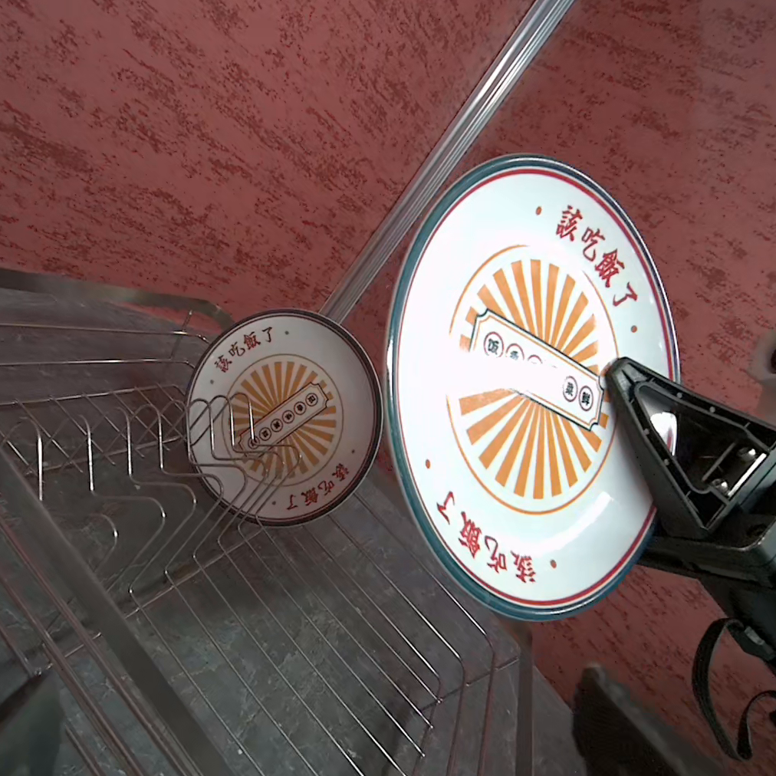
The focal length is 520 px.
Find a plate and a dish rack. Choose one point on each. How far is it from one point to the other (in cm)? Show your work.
Plate: at (531, 296), depth: about 22.9 cm
Dish rack: at (300, 721), depth: about 35.2 cm
Gap across the image: about 26.8 cm
Depth gap = 35.2 - 22.9 = 12.3 cm
Straight-line distance = sqrt(gap across the image^2 + depth gap^2) = sqrt(26.8^2 + 12.3^2) = 29.5 cm
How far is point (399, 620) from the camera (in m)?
0.517
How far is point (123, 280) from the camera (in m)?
0.659
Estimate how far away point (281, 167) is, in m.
0.688
